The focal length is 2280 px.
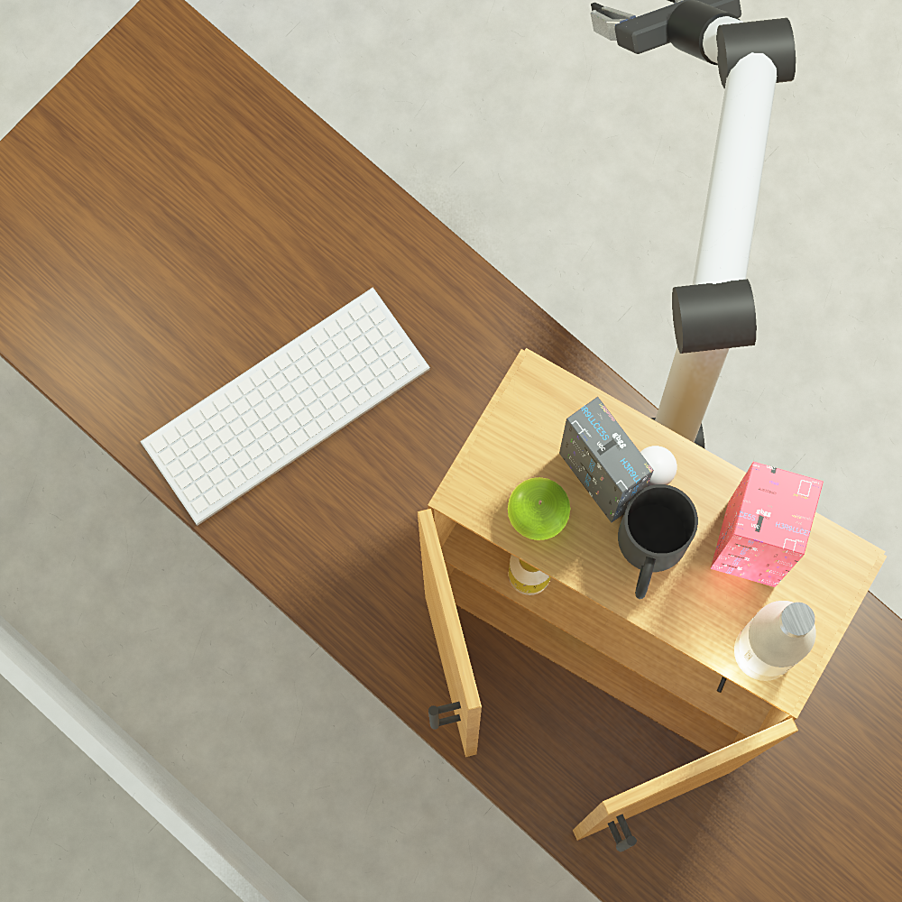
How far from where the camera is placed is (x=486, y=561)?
258.2 cm

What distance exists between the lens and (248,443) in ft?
9.52

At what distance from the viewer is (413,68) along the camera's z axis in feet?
12.96

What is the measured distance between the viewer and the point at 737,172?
2.35 metres

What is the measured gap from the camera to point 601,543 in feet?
7.51

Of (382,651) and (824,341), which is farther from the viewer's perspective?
(824,341)

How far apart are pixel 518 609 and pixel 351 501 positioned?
0.830 ft

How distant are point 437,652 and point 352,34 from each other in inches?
58.22

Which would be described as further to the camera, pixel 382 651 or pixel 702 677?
pixel 382 651

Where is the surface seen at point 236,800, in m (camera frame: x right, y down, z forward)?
(-0.346, 0.564, 3.687)

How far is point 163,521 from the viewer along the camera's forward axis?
3783 millimetres

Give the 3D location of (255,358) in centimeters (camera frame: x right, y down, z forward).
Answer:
(-25.1, -11.9, 294.1)

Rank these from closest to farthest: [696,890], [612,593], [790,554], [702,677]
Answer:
[790,554], [612,593], [702,677], [696,890]

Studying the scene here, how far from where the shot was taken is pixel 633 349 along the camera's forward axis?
384.3 cm

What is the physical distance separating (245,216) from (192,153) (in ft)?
0.37

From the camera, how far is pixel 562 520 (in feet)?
7.38

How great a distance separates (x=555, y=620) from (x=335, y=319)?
580mm

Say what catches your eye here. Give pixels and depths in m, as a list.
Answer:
- box [603,458]: 2.146 m
- bottle [776,639]: 2.094 m
